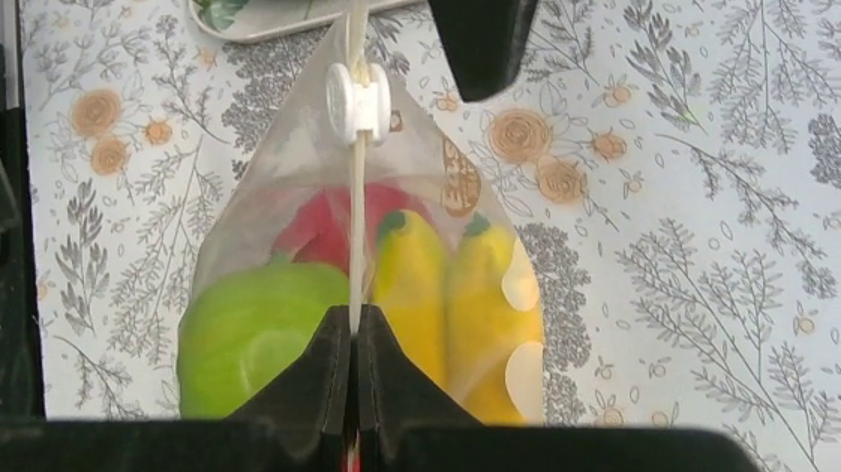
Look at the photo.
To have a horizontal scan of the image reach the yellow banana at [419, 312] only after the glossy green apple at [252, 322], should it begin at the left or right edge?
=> left
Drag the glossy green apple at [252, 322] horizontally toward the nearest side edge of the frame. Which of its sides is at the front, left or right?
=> left
